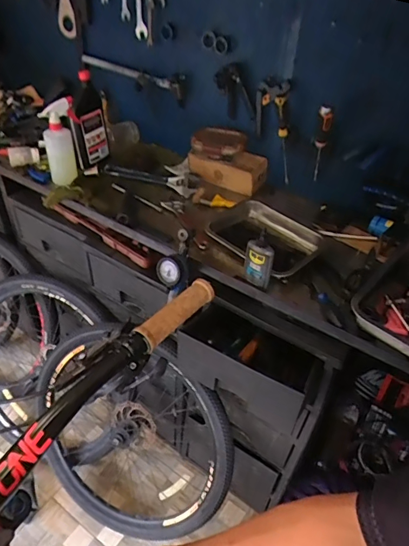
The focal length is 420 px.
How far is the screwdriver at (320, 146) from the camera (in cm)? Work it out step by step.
Edge pixels: (327, 106), (314, 181)
True span across the view ≈ 18.5 cm
Span in the image = √((327 - 314)² + (181 - 106)²) = 76 px
Distance = focal length × true span / span in the image = 420 × 18.5 / 76 = 102.2 cm
